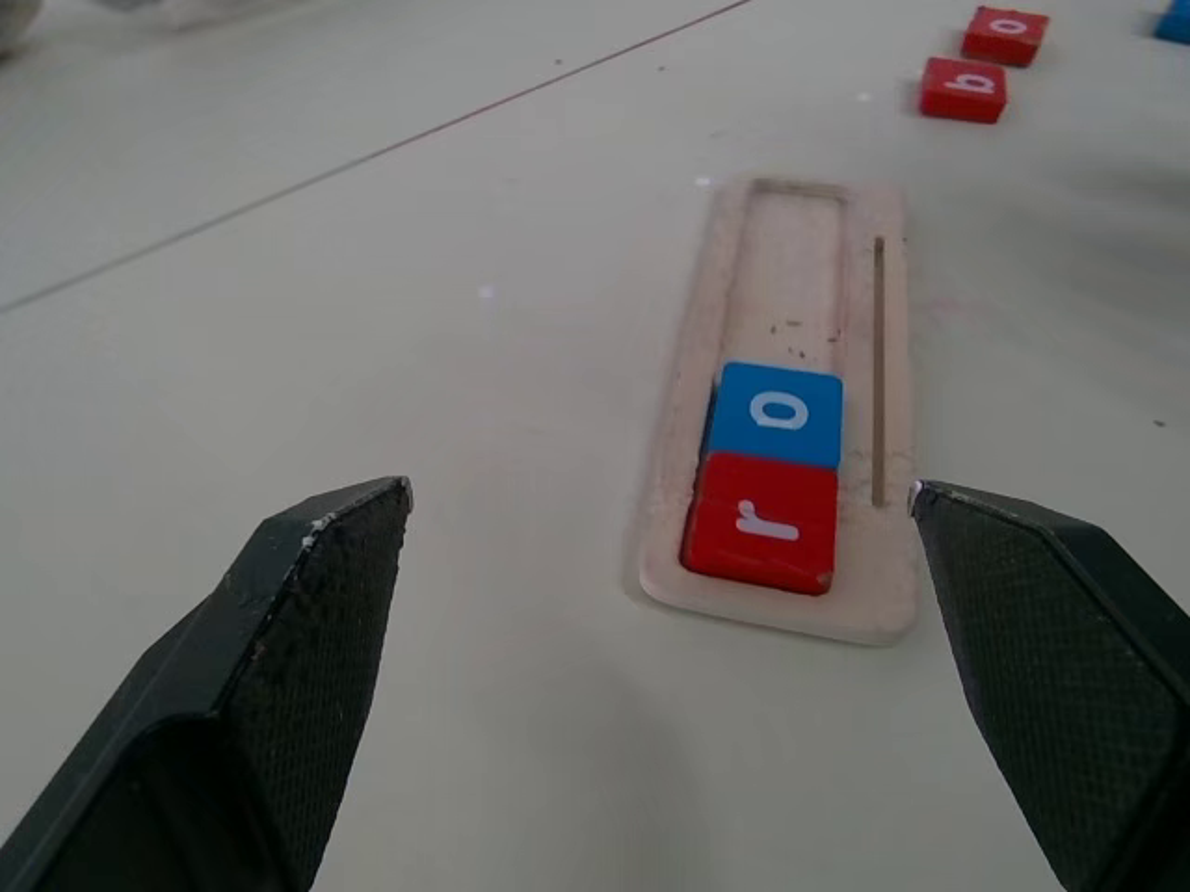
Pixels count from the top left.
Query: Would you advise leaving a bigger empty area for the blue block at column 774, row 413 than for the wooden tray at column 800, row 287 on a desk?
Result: No
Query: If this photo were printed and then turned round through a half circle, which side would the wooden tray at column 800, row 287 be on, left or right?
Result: Left
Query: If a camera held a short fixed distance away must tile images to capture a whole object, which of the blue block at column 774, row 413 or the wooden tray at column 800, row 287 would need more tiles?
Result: The wooden tray
